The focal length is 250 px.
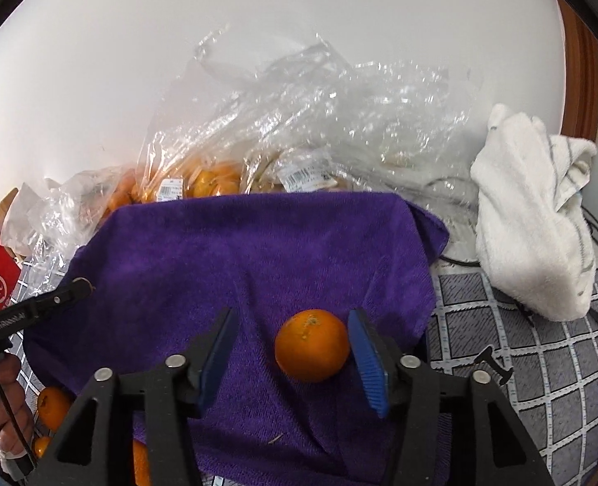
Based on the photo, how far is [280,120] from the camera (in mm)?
279

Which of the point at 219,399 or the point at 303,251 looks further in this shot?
the point at 303,251

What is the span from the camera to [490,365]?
0.367 feet

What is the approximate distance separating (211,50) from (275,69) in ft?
0.345

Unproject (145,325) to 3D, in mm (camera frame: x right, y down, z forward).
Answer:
(-127, 68, 175)

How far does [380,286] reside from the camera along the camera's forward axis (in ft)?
0.546

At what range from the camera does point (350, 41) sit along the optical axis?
0.244 metres

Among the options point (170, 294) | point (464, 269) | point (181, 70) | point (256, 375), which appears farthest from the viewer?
point (181, 70)

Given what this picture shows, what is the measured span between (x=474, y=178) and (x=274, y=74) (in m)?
0.257

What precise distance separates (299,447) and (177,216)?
0.235 meters

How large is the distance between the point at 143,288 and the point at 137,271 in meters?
0.030

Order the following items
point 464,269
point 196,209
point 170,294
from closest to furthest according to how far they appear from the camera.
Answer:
point 464,269 < point 170,294 < point 196,209

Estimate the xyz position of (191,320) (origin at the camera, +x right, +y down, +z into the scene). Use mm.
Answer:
(-81, 59, 175)

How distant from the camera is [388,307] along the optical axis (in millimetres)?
147

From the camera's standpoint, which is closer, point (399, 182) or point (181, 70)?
point (399, 182)

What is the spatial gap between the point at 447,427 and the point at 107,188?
1.568ft

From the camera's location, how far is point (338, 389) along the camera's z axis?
124 mm

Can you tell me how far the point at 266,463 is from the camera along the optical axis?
95 mm

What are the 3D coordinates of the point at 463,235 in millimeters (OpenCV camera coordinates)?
(152, -7, 199)

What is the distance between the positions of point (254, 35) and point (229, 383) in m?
0.377

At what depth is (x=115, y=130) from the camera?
34.8 cm

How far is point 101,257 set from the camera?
231 millimetres

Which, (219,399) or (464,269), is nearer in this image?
(219,399)
